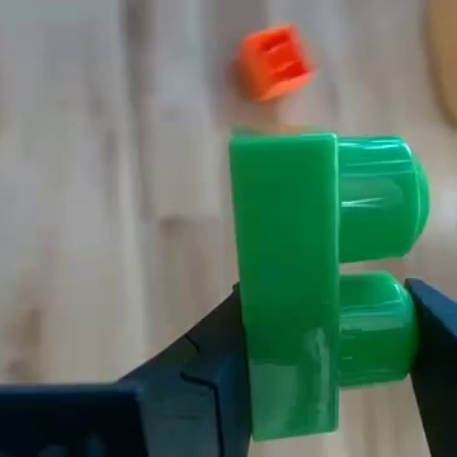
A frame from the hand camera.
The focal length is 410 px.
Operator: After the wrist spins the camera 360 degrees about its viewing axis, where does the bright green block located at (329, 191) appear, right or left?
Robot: Right.
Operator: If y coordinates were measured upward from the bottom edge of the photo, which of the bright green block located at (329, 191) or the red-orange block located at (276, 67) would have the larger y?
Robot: The red-orange block.
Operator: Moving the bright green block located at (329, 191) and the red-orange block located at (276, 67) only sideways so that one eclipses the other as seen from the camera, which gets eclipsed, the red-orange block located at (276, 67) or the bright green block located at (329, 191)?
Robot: The red-orange block.
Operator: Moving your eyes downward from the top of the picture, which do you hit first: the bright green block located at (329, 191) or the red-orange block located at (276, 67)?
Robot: The red-orange block.
